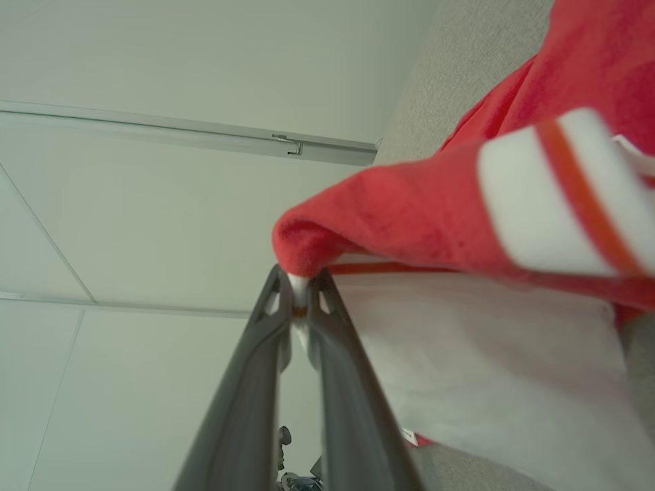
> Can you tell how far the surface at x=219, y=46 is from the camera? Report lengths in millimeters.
589
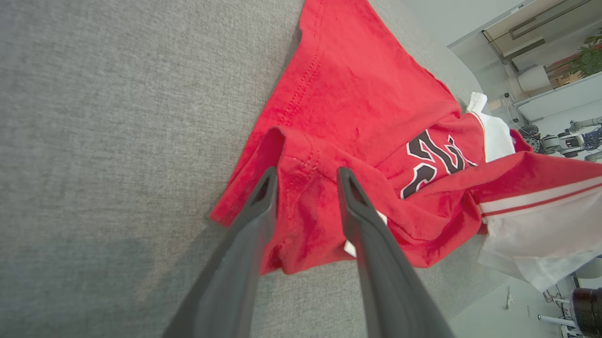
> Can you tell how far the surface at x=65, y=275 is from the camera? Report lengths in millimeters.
76
